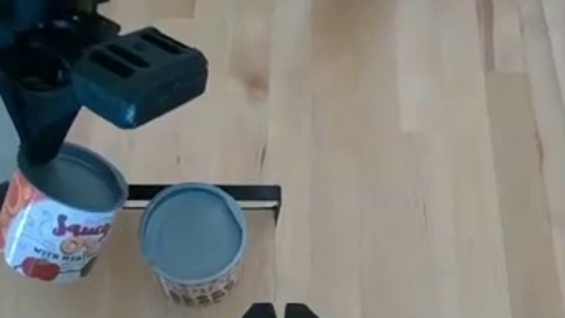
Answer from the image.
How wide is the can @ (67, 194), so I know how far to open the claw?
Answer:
2.4 in
